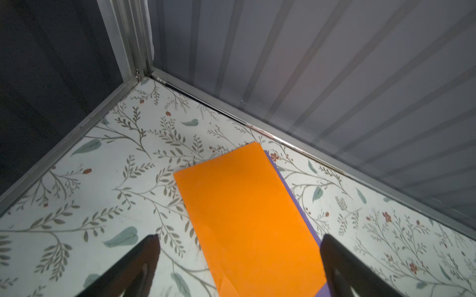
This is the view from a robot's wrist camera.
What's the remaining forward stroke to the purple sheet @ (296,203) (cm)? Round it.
Around 14 centimeters to go.
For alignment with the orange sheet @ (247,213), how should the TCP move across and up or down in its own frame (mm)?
It's 14 millimeters right and 99 millimeters down in the gripper's frame.
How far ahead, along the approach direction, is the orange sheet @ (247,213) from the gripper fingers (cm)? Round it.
Around 11 centimeters to go.
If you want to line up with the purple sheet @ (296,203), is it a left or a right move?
For the purple sheet @ (296,203), it's right.
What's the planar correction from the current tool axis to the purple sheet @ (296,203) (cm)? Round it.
Shift 10 centimeters right and 11 centimeters down.
